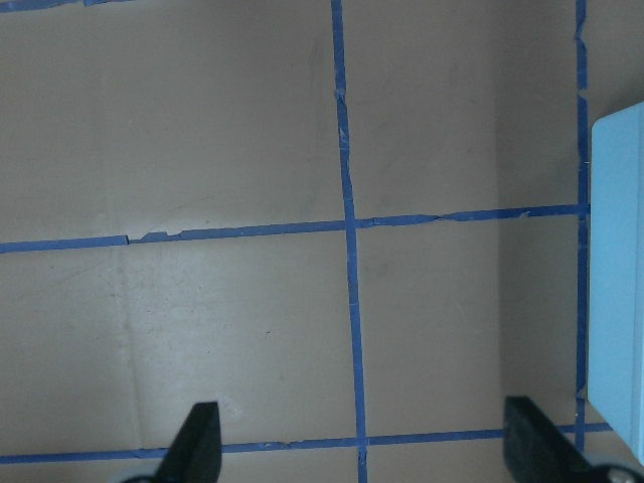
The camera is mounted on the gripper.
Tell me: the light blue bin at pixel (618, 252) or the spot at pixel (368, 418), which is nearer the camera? the light blue bin at pixel (618, 252)
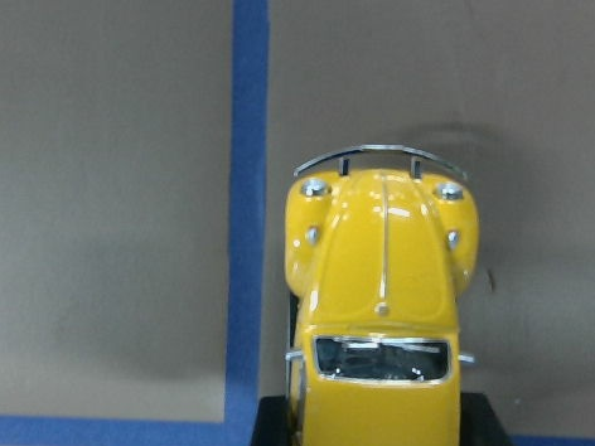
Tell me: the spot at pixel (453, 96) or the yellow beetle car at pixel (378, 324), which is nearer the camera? the yellow beetle car at pixel (378, 324)
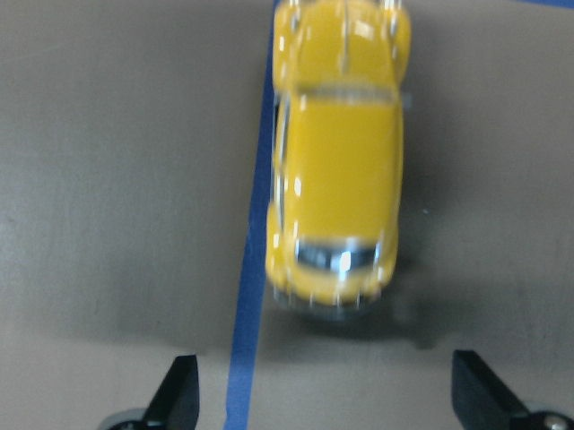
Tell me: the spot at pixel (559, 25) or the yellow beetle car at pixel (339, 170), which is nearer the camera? the yellow beetle car at pixel (339, 170)
